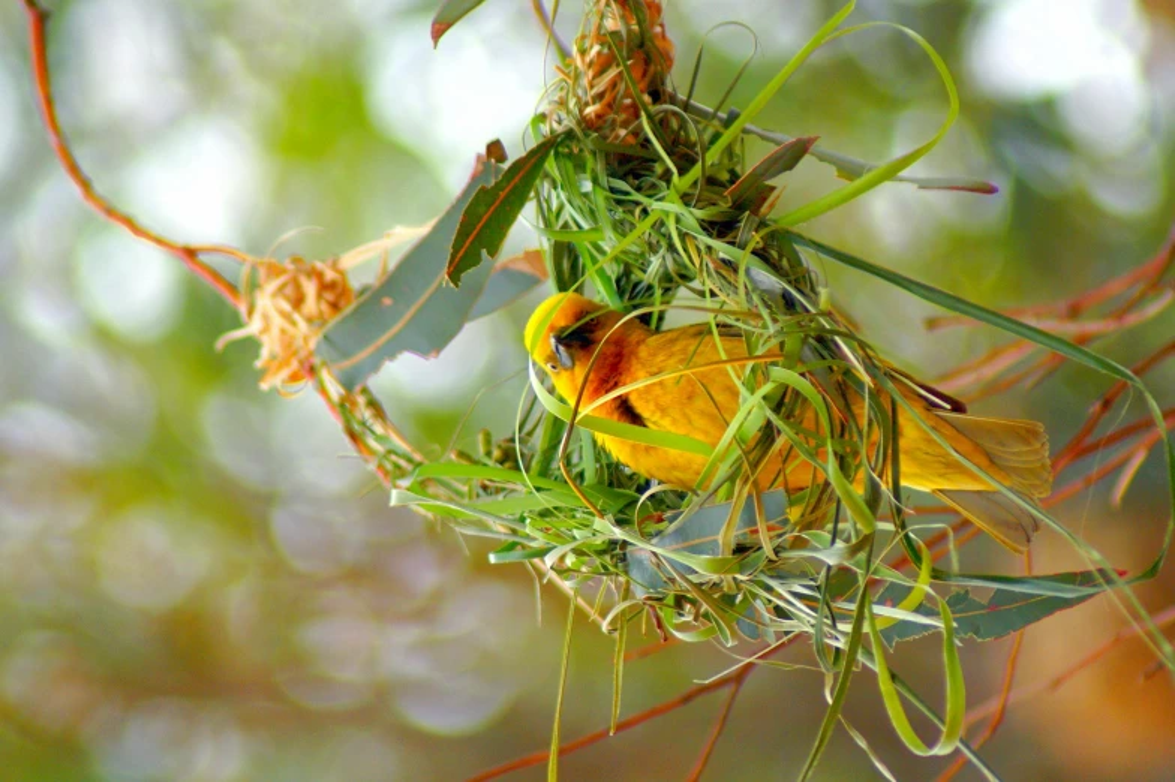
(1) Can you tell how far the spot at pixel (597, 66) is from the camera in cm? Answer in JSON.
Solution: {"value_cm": 29.8}
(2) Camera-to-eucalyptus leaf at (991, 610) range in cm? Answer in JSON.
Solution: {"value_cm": 27.4}
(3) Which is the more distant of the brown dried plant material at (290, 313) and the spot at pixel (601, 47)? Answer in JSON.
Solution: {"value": "brown dried plant material at (290, 313)"}
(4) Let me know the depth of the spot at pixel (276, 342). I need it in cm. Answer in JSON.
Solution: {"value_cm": 37.3}
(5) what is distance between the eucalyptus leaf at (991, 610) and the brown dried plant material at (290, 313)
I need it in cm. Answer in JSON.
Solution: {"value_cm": 21.8}
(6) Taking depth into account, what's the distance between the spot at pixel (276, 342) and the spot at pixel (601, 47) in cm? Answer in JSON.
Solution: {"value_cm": 14.3}
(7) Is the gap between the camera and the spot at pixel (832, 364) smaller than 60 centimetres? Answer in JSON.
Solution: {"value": true}
